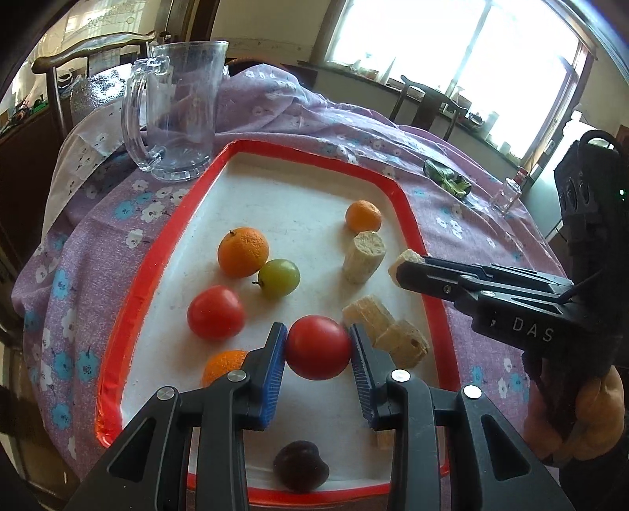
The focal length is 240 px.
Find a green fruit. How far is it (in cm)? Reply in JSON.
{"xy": [278, 277], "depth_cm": 15.4}
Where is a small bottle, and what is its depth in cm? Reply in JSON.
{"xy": [510, 192], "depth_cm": 42.6}
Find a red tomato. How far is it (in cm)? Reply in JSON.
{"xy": [317, 343], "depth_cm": 10.4}
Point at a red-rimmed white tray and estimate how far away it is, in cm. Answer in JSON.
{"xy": [295, 195], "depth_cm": 24.4}
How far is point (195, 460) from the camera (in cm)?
8.0
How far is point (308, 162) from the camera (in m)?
0.27
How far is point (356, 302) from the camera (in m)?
0.15
